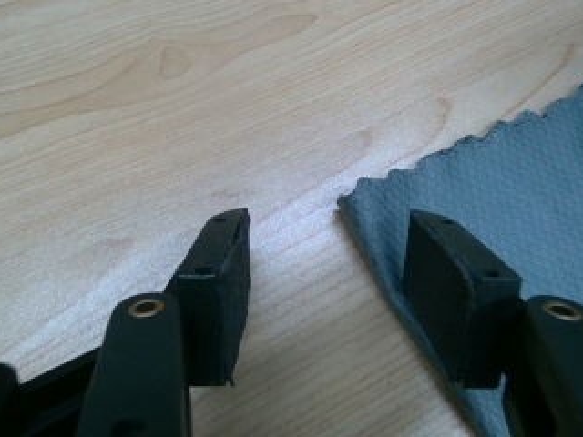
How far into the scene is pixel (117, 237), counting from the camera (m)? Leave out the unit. 0.112
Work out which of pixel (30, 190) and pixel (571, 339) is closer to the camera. pixel (571, 339)
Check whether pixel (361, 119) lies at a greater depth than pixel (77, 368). yep
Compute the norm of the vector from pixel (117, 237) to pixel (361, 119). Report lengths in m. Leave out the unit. 0.086
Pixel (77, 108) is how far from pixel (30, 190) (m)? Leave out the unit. 0.032
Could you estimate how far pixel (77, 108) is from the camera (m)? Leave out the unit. 0.129
